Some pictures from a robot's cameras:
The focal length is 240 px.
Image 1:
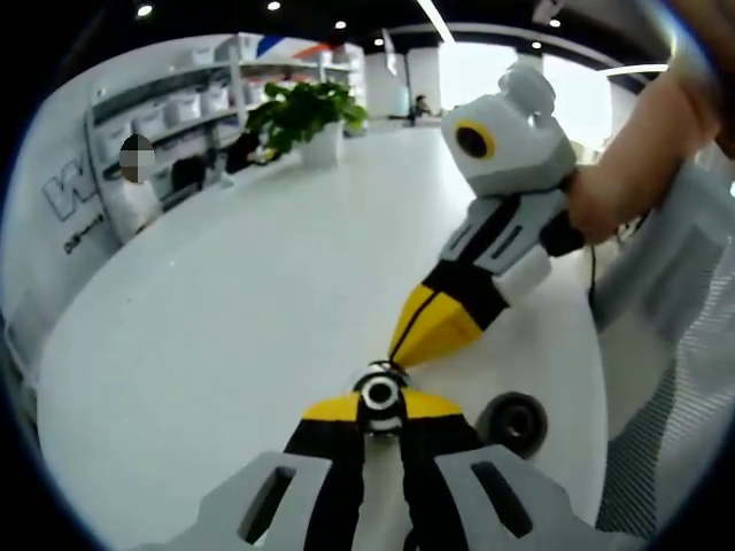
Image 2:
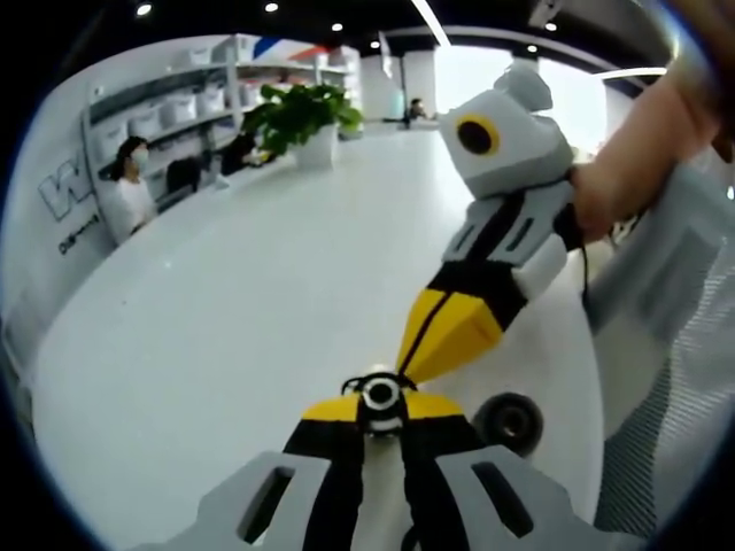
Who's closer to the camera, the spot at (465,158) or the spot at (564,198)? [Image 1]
spot at (564,198)
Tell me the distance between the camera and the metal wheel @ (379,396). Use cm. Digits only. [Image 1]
12.6
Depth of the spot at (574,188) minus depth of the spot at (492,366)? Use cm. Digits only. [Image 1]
-4.4
